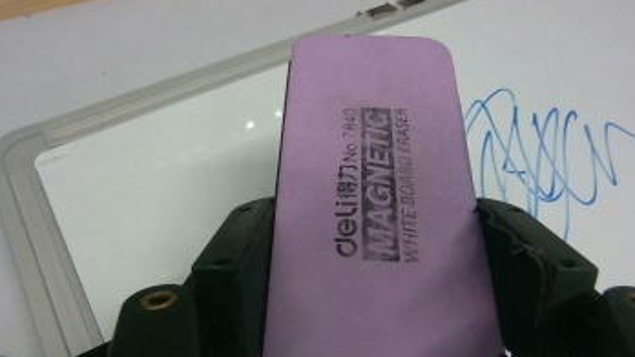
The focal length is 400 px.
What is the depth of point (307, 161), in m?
0.09
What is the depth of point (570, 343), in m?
0.07
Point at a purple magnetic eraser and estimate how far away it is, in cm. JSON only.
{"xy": [384, 346], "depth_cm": 7.7}
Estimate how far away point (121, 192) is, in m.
0.17
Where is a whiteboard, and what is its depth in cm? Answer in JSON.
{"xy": [592, 73], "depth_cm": 24.3}
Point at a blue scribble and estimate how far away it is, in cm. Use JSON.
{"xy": [548, 159], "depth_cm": 20.1}
